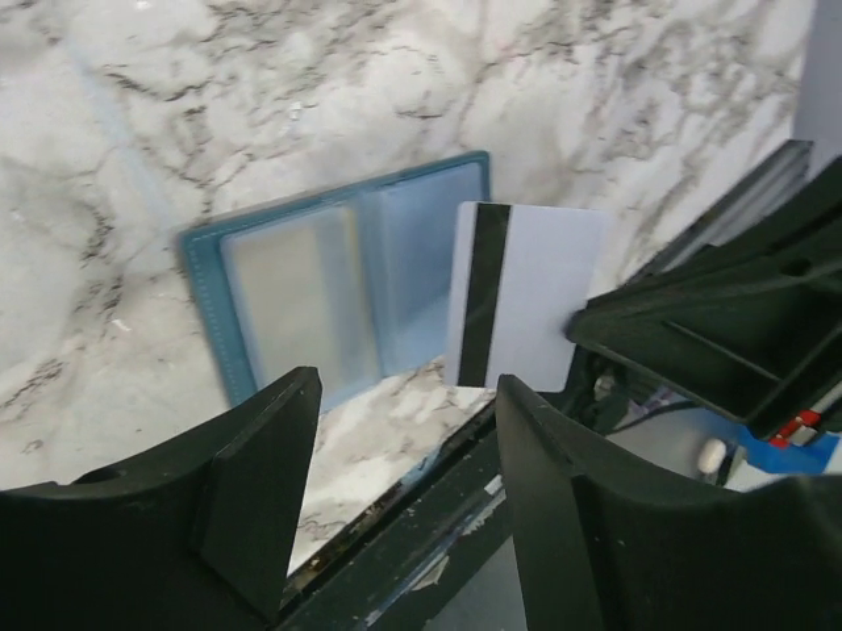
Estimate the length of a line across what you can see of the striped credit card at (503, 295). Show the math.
True size: about 5.1 cm
Edges: (451, 291), (584, 302)
Apparent size = sqrt((584 - 451)^2 + (302 - 291)^2) = 133 px
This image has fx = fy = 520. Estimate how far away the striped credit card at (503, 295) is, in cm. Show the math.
Depth = focal length * true size / apparent size = 520 * 5.1 / 133 = 19.9 cm
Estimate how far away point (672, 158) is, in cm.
39.9
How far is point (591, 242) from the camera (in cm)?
18.7
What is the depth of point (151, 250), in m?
0.182
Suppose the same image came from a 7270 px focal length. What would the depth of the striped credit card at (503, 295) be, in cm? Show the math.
Depth = focal length * true size / apparent size = 7270 * 5.1 / 133 = 278.8 cm
